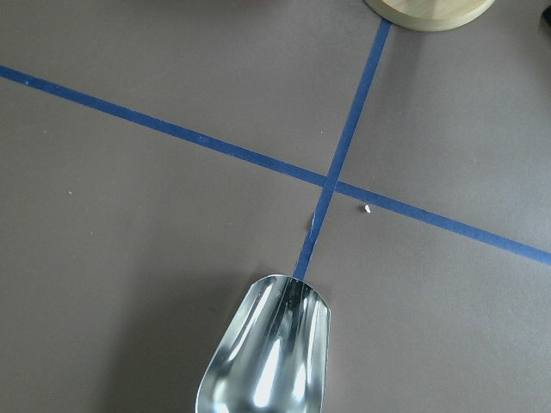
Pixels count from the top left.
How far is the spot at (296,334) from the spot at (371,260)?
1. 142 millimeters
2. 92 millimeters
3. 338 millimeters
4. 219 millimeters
2
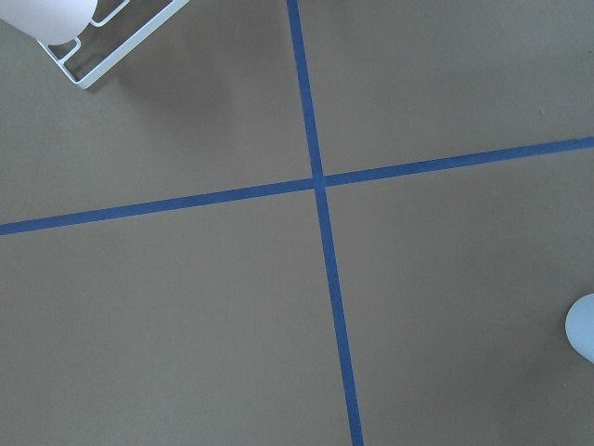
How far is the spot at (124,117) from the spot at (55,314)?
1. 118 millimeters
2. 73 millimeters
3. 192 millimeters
3
